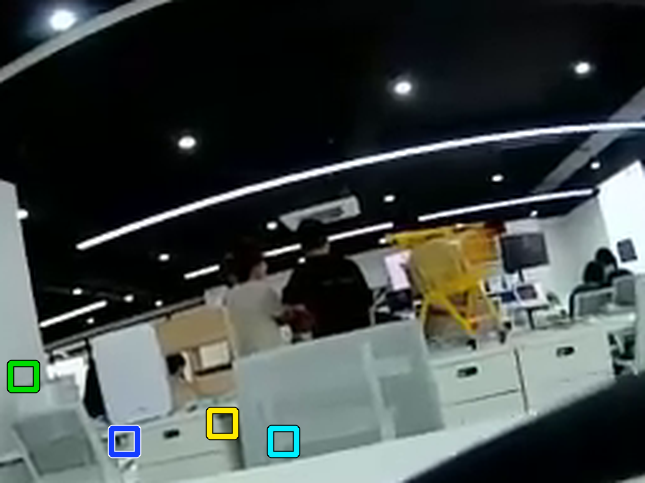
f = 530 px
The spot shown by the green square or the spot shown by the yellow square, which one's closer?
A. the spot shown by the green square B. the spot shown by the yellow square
B.
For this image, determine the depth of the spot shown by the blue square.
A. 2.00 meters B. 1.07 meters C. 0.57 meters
A.
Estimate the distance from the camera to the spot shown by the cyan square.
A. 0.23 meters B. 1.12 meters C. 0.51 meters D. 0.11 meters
B.
